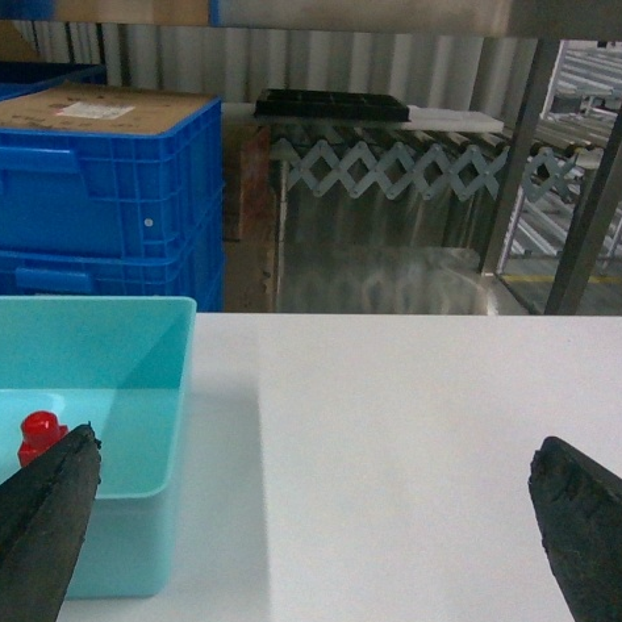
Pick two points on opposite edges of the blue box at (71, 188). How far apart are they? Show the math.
Actual size ≈ 15.7 cm
Edge pixels: (68, 131), (76, 255)
Apparent size = √((76 − 68)² + (255 − 131)²) = 124 px
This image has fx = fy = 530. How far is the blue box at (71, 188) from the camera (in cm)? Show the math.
Depth = focal length × actual size / apparent size = 530 × 15.7 / 124 = 67.1 cm
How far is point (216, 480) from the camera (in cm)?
43.3
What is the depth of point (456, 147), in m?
1.539
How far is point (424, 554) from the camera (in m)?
0.381
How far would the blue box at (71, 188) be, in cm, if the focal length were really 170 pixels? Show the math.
Depth = focal length × actual size / apparent size = 170 × 15.7 / 124 = 21.5 cm
